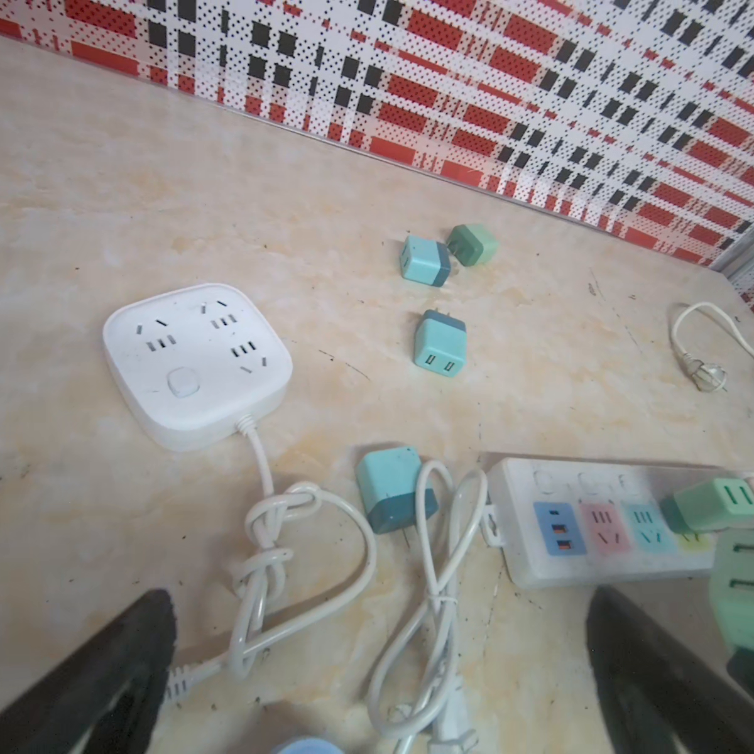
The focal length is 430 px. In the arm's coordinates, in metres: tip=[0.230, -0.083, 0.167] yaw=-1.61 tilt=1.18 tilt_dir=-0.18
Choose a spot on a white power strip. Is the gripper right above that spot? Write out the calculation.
White power strip: pixel (582, 529)
Going straight down, the gripper lands at: (272, 692)
Offset right in the image ≈ 0.198 m
Offset up in the image ≈ 0.089 m
Image right, in the arm's axes = (cos(yaw), sin(yaw)) = (cos(-1.61), sin(-1.61)) = (-0.039, -0.999)
Image up, in the arm's axes = (-sin(yaw), cos(yaw)) = (0.999, -0.039)
Move = offset right · image right + offset up · image up = 0.198 · (-0.039, -0.999) + 0.089 · (0.999, -0.039) = (0.081, -0.201) m
Target = tip + move = (0.230, -0.083) + (0.081, -0.201) = (0.311, -0.284) m
Length of the move = √(0.081² + (-0.201)²) = 0.217 m
Lined up (within 0.02 m)? 0.217 ≥ 0.02, so no
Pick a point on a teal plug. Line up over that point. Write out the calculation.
Teal plug: pixel (386, 475)
Going straight down, the gripper lands at: (272, 692)
Offset right in the image ≈ 0.052 m
Offset up in the image ≈ 0.106 m
Image right, in the arm's axes = (cos(yaw), sin(yaw)) = (cos(-1.61), sin(-1.61)) = (-0.039, -0.999)
Image up, in the arm's axes = (-sin(yaw), cos(yaw)) = (0.999, -0.039)
Move = offset right · image right + offset up · image up = 0.052 · (-0.039, -0.999) + 0.106 · (0.999, -0.039) = (0.104, -0.056) m
Target = tip + move = (0.230, -0.083) + (0.104, -0.056) = (0.334, -0.139) m
Length of the move = √(0.104² + (-0.056)²) = 0.118 m
Already lined up (within 0.02 m)? 0.118 ≥ 0.02, so no
